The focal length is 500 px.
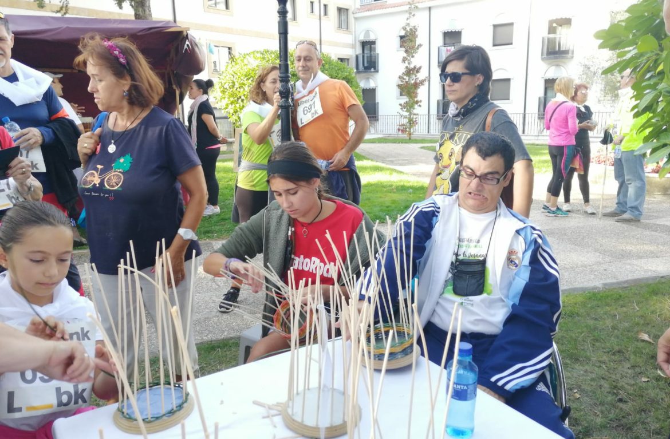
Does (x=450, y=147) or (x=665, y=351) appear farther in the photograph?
(x=450, y=147)

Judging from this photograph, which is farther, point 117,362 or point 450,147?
point 450,147

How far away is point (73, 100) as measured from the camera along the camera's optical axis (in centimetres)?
662

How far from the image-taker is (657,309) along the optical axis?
3615 millimetres

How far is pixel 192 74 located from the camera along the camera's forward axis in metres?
4.91

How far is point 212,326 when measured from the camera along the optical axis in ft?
11.6

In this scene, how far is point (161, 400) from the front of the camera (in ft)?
4.29

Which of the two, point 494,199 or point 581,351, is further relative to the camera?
point 581,351

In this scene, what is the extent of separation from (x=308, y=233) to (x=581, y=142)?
5.64 meters

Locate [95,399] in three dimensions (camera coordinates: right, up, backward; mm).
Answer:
(-1266, -952, -2646)

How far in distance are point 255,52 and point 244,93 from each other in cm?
160

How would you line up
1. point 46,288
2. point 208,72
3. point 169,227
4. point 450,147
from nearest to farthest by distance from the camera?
point 46,288
point 169,227
point 450,147
point 208,72

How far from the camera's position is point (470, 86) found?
8.80 feet

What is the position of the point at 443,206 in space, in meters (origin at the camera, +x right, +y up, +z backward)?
(0.43, 0.05, -2.00)

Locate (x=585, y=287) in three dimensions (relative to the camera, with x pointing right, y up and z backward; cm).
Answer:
(206, -56, -410)

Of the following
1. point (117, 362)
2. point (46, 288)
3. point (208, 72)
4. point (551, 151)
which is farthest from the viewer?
point (208, 72)

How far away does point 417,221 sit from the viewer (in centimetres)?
199

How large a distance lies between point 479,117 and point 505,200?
0.46m

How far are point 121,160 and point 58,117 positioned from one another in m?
1.05

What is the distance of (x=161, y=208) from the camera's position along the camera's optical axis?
2248 millimetres

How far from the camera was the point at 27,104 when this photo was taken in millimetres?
2691

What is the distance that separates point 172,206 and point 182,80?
315 centimetres

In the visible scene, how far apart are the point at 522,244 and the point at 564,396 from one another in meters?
0.56
